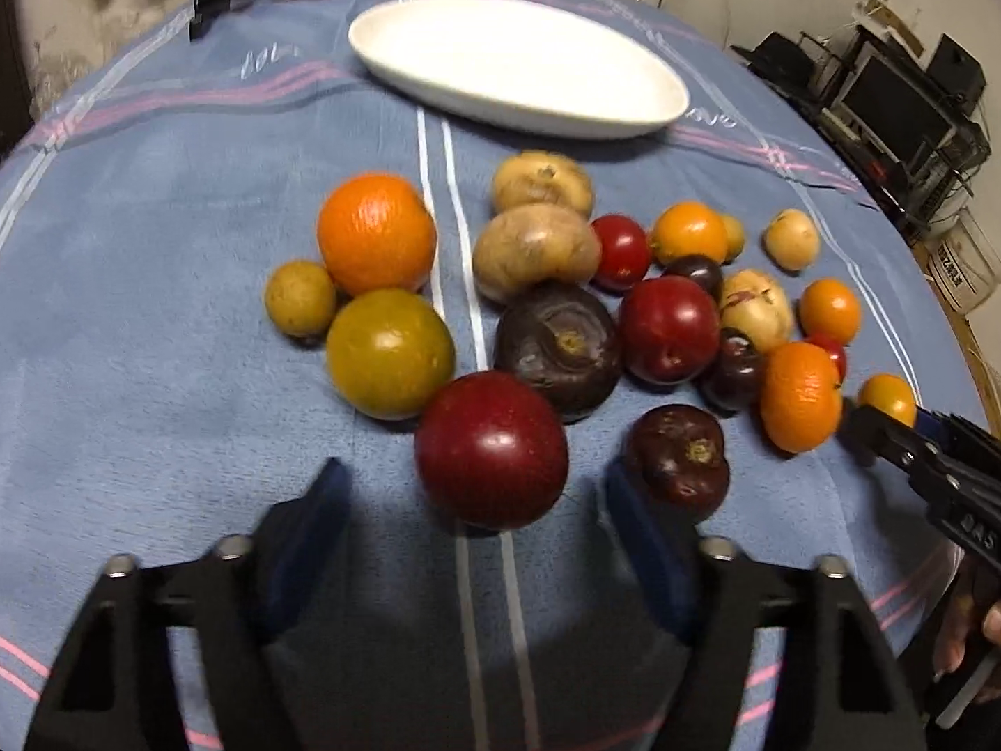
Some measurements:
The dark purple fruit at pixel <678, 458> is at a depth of 11.7 centimeters.
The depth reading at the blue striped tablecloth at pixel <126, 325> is 13.2 centimeters.
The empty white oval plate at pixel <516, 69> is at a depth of 27.7 centimeters.
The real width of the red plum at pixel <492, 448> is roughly 3.7 centimeters.
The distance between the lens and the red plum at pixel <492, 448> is 9.5 centimeters.
